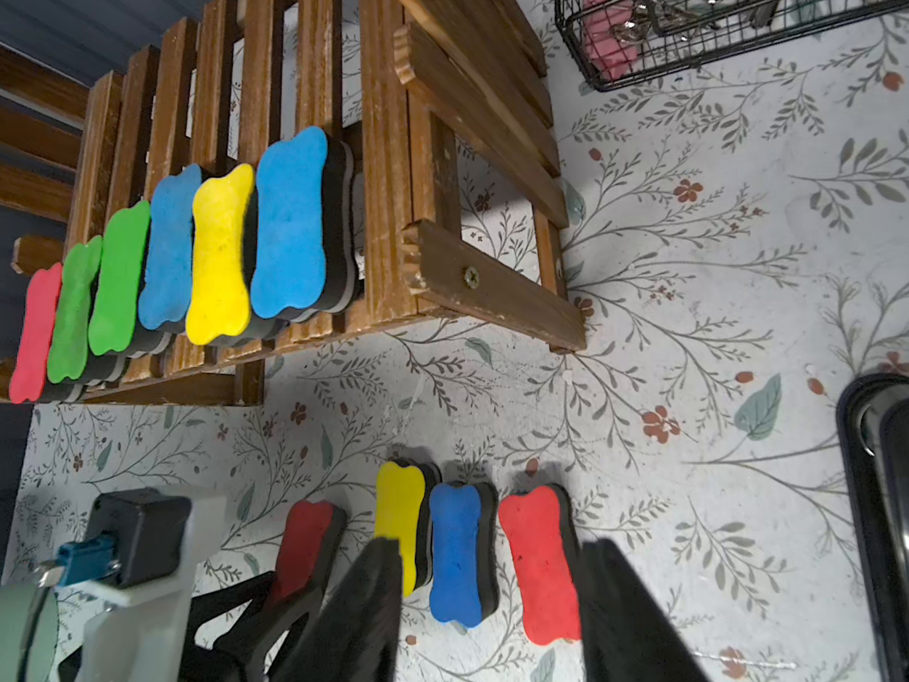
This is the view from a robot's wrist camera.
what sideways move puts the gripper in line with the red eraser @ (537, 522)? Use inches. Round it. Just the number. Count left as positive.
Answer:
-1
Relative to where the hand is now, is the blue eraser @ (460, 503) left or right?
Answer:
left
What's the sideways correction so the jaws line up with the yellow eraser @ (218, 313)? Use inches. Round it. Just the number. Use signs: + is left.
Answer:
5
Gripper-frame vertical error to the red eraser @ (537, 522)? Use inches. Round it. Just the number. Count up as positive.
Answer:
-6
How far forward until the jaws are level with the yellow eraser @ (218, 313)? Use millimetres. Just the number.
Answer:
112
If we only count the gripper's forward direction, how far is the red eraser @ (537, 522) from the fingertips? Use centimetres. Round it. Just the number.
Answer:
13
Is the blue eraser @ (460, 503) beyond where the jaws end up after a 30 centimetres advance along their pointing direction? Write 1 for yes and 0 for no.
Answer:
0
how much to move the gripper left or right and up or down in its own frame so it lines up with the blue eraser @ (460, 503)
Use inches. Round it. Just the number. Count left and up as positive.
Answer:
[1, -6]
